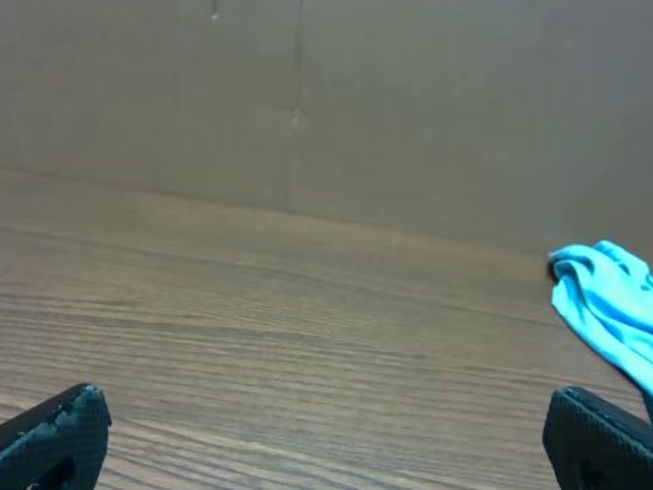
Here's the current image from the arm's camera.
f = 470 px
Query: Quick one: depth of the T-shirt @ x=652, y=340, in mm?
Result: 425mm
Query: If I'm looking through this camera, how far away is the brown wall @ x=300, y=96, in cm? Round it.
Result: 56cm
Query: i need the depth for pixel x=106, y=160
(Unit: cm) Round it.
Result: 63cm
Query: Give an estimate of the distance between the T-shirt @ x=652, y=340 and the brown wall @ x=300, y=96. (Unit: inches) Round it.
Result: 17in
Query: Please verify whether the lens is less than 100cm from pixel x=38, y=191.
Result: yep
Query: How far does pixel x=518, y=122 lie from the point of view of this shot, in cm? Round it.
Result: 55cm
